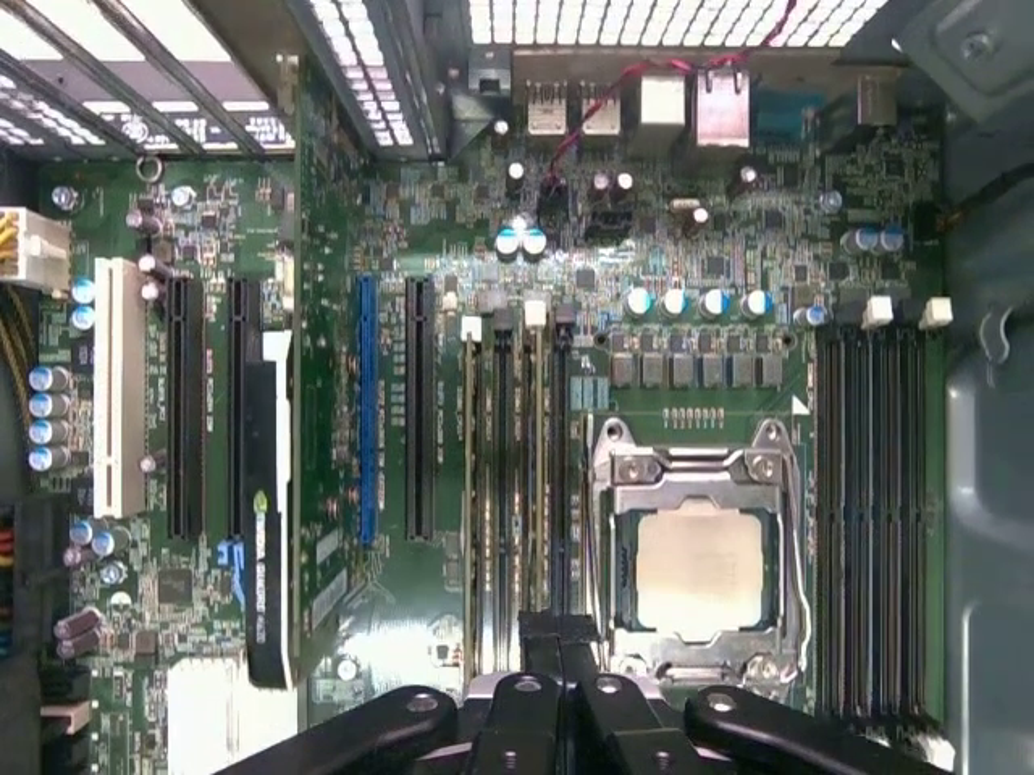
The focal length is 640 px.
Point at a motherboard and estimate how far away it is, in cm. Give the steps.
Position in the image: (417, 404)
Edges: (44, 419), (941, 419)
Span in the image = 941 - 44 = 897 px
True span ≈ 31.4 cm
Depth = focal length · true span / span in the image = 640 · 31.4 / 897 = 22.4 cm
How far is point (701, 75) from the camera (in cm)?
19.8
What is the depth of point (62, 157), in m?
0.221
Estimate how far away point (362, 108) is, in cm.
18.5
